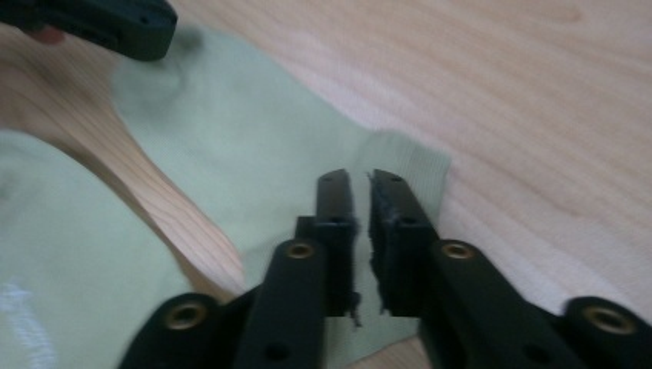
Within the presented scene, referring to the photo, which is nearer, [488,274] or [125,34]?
[488,274]

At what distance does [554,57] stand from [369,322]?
0.500 ft

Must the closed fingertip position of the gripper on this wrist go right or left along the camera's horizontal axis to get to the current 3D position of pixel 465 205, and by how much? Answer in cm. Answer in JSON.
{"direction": "right", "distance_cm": 4.9}

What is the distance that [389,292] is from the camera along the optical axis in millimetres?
79

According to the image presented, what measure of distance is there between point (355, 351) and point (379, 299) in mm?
17

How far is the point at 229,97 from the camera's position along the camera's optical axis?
0.552ft

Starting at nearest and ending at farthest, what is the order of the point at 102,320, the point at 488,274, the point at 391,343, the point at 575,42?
the point at 488,274, the point at 391,343, the point at 102,320, the point at 575,42

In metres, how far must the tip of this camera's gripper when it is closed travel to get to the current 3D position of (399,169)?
0.031

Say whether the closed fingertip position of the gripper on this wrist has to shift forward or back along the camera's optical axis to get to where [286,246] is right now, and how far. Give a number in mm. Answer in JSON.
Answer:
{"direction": "back", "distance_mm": 39}

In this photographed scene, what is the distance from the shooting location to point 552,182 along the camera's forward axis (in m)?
0.137

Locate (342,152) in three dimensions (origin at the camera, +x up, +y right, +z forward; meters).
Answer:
(0.014, 0.008, 0.151)

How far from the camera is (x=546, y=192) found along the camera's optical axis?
0.446 feet

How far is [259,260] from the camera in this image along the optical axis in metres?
0.134

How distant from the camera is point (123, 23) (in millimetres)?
130

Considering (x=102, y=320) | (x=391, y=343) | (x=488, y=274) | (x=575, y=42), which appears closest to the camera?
(x=488, y=274)

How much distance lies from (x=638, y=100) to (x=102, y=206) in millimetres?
243

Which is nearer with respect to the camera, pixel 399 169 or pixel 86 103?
pixel 399 169

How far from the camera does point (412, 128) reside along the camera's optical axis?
0.152 m

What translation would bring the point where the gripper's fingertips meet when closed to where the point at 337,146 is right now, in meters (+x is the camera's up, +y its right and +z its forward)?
(0.024, -0.003, 0.040)

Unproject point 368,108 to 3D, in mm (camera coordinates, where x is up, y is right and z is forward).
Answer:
(36, 20, 158)

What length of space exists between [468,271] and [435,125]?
3.90 inches

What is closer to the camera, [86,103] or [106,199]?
[106,199]

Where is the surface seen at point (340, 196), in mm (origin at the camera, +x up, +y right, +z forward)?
(-3, 4, 90)

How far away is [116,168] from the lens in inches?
6.27

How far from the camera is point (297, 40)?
0.582 feet

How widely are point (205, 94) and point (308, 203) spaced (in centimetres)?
8.2

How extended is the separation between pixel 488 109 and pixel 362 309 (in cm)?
10.8
